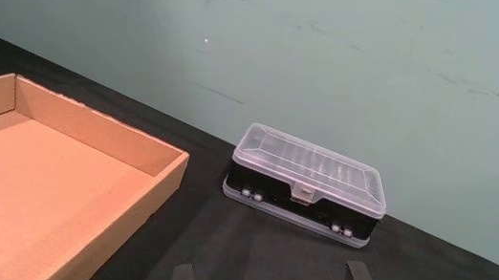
depth of the box located at (47, 183):
31.0 centimetres
the plastic case located at (287, 177) long side:
15.1 centimetres
the box located at (47, 183) ↔ the plastic case located at (287, 177) distance:
20.8 centimetres
